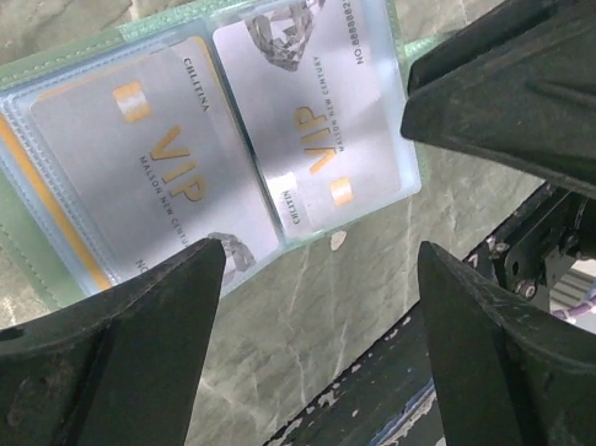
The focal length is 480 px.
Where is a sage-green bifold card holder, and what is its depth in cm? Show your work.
Position in the image: (234, 117)
Edges: (151, 17), (237, 284)
Apparent size = sqrt((237 - 151)**2 + (284 - 17)**2) = 281 px
Real size ~ 10.0 cm
Distance = focal length * real size / apparent size = 480 * 10.0 / 281 = 17.1 cm
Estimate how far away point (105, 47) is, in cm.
14.8
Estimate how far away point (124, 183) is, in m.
0.153
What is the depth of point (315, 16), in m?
0.178
